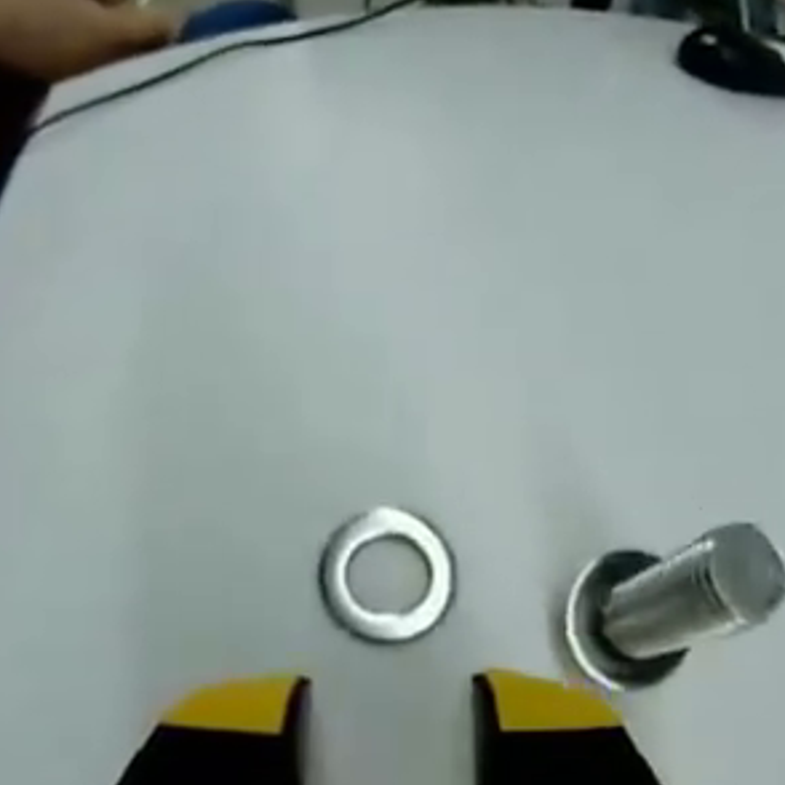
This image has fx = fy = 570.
Query: A person stands in front of the camera, facing it. Which of their hands, right or left, is farther from the black mouse?
Result: right
Query: Tap the small washer at (383, 524) on its side farthest from the black mouse. Does it scoot right or left as the camera sees it?
Result: right
Query: If you scatter-plot the objects' pixel coordinates on matplotlib's default y-up axes without inverting them, which of the small washer at (383, 524) or the black mouse is plotted higher?
Result: the small washer
Query: Applying a synthetic depth-of-field filter focused right near the lens, which would lose less detail, the black mouse or the small washer at (383, 524)?
Result: the small washer
